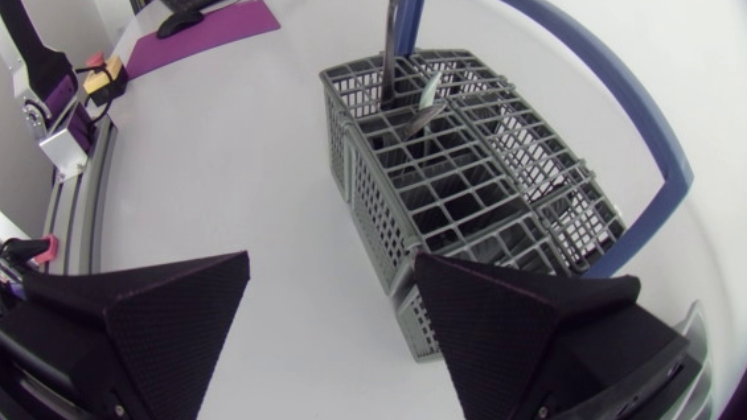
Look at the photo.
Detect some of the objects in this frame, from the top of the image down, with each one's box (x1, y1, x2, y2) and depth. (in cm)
black computer mouse: [156, 11, 204, 38]; 56.8 cm
gray plastic cutlery basket: [320, 50, 624, 361]; 15.4 cm

